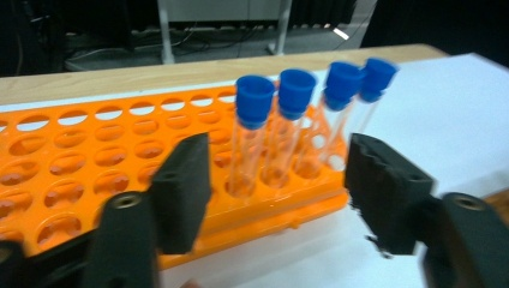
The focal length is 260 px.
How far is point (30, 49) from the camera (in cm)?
107.0
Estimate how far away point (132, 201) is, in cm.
6.8
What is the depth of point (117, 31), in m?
1.370
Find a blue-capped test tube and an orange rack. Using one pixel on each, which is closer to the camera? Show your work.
Blue-capped test tube: pixel (255, 87), depth ≈ 10.7 cm
Orange rack: pixel (85, 151), depth ≈ 15.8 cm
Compare the depths: 10.7 < 15.8
Answer: blue-capped test tube
